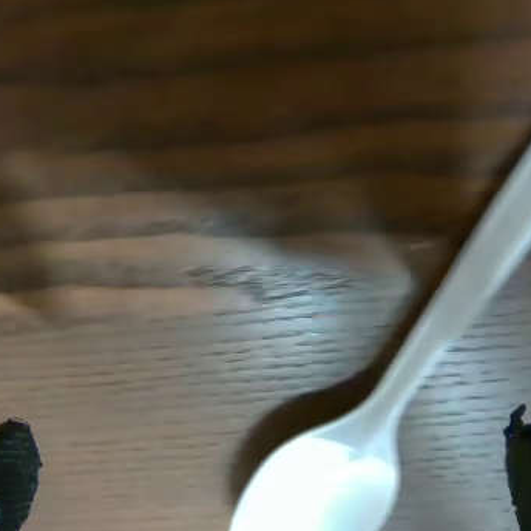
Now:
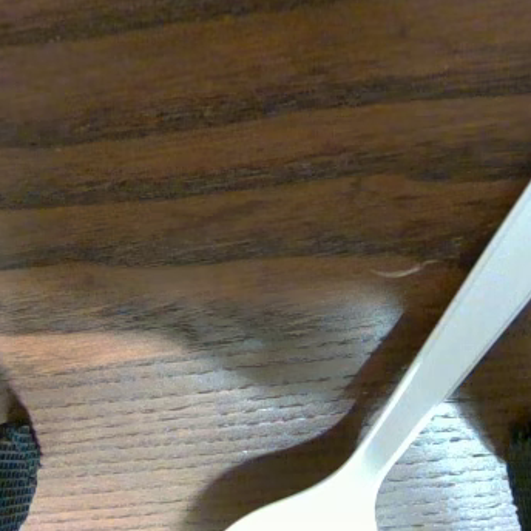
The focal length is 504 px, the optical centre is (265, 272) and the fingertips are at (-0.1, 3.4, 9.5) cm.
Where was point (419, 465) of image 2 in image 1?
[429, 406]
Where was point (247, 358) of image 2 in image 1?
[299, 310]
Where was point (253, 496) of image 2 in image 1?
[297, 429]
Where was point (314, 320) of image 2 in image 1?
[350, 280]
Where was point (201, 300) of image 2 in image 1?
[265, 263]
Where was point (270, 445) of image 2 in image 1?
[313, 384]
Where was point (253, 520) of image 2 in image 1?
[294, 448]
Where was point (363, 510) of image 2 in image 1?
[382, 443]
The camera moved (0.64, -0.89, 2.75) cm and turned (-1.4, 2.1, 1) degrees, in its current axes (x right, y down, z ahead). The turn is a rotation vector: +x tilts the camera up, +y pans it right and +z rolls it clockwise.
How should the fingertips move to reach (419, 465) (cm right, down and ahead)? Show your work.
Match in image 1: (429, 406)
Lens distortion: small
Without the rotation = (429, 406) rotated by (1.4, -2.1, -1) degrees = (410, 389)
Shift in y = 389 - 465 = -76 px
Pixels from centre = 389 - 272 = 117 px
Depth = (focal length * move down - pixels from centre * move ahead) / shift = (504 * (-0.89) - 117 * 2.75) / (-76) = (-448.56 - 321.75) / (-76) = -770.31 / (-76) = 10.1 cm
Right of the camera = (x - centre x) * depth / focal length = (419 - 265) * 10.1 / 504 = 3.1 cm
Down from the camera = (y - centre y) * depth / focal length = (465 - 272) * 10.1 / 504 = 3.9 cm
Offset = (right, down, depth) - fingertips = (3.1, 3.9, 10.1) - (-0.1, 3.4, 9.5) = (3.2, 0.5, 0.6) cm
Would closing now pinch that exact spot? maybe
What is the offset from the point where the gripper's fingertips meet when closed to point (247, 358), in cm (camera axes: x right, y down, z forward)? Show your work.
Match in image 1: (299, 310)
Lens distortion: small
Without the rotation = (299, 310) rotated by (1.4, -2.1, -1) degrees = (281, 297)
Shift in y = 297 - 358 = -61 px
Pixels from centre = 297 - 272 = 25 px
Depth = (focal length * move down - pixels from centre * move ahead) / shift = (504 * (-0.89) - 25 * 2.75) / (-61) = (-448.56 - 68.75) / (-61) = -517.31 / (-61) = 8.5 cm
Right of the camera = (x - centre x) * depth / focal length = (247 - 265) * 8.5 / 504 = -0.3 cm
Down from the camera = (y - centre y) * depth / focal length = (358 - 272) * 8.5 / 504 = 1.5 cm
Offset = (right, down, depth) - fingertips = (-0.3, 1.5, 8.5) - (-0.1, 3.4, 9.5) = (-0.2, -1.9, -1.0) cm
Would closing now pinch that exact spot? no
